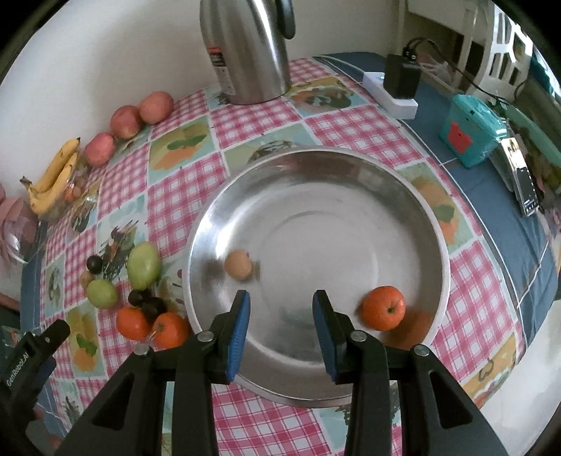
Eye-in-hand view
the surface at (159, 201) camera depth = 10.1 in
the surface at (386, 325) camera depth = 5.7 in
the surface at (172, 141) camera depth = 11.8 in
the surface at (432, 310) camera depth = 5.4 in
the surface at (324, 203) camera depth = 8.6 in
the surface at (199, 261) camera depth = 7.4 in
